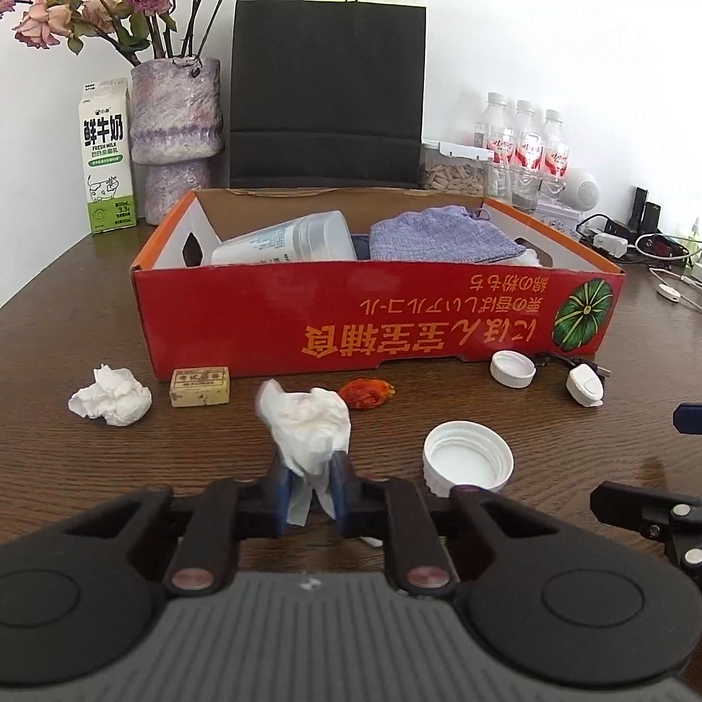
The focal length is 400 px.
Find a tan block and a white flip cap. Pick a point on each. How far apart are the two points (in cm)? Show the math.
Tan block: at (201, 386), depth ≈ 20.7 cm
White flip cap: at (584, 385), depth ≈ 21.2 cm
Offset in the image plane ≈ 23.0 cm
Depth offset = 21.2 − 20.7 = 0.5 cm
Total distance = √(offset in the image plane² + depth offset²) = √(23.0² + 0.5²) = 23.0 cm
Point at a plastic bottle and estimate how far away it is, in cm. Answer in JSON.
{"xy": [283, 246], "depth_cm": 21.1}
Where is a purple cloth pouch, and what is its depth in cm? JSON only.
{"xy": [440, 243], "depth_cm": 27.7}
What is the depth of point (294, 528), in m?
0.151
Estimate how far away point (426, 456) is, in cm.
16.3
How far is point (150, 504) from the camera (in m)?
0.082
